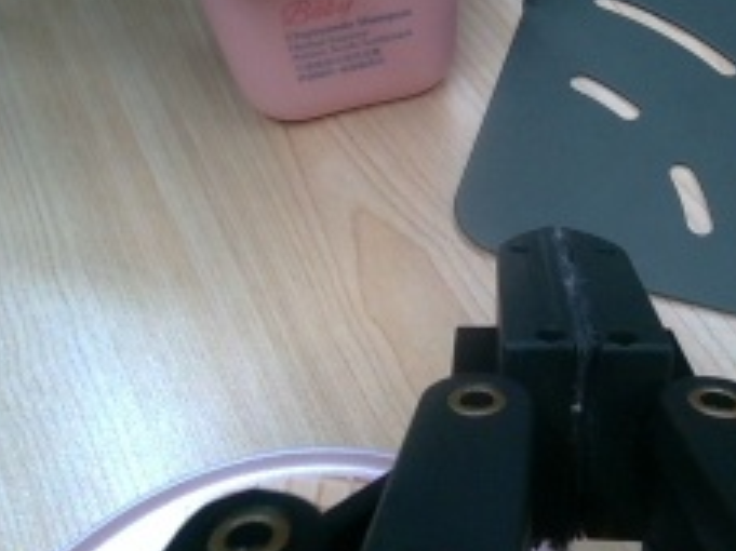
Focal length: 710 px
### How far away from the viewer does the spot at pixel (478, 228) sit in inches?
7.8 inches.

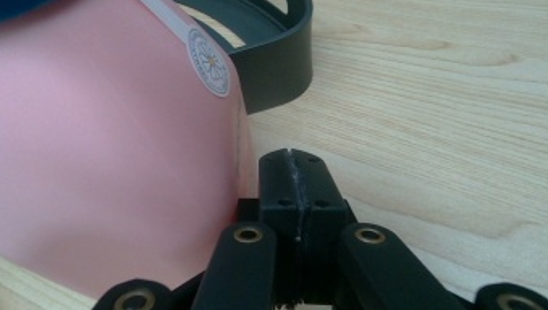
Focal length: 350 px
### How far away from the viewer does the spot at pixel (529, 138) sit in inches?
6.5 inches.

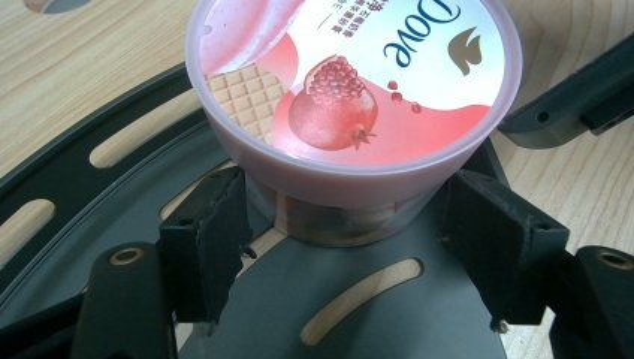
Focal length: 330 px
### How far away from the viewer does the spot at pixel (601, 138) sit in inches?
6.5 inches.

